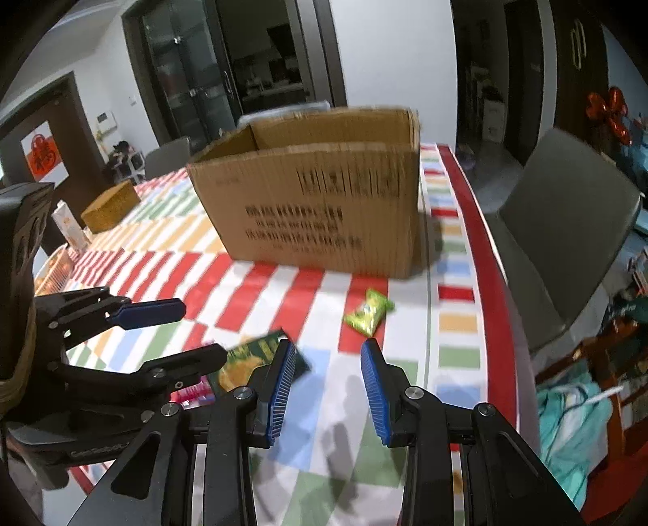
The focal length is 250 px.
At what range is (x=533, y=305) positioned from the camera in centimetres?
45.1

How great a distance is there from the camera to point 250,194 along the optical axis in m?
0.223

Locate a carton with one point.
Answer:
(69,227)

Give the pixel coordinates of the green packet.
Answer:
(259, 360)

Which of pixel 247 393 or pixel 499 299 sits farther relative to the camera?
pixel 499 299

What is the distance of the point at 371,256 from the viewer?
0.800ft

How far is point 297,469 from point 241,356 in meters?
0.107

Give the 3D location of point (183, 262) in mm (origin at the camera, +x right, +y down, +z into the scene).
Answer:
(-231, -26, 353)

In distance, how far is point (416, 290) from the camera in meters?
0.251

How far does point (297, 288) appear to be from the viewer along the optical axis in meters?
0.280

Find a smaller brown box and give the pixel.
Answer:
[111,206]

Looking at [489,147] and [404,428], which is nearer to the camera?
[404,428]

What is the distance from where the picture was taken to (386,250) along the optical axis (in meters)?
0.231

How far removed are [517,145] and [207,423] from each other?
339.2 cm

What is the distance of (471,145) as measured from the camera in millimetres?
2347

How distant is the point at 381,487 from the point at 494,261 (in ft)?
0.887

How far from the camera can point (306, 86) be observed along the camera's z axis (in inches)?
49.65

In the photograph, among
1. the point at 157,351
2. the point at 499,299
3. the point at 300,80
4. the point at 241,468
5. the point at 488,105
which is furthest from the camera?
the point at 300,80

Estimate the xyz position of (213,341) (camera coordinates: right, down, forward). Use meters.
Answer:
(-0.125, 0.068, 0.248)

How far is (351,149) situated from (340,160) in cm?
1.3
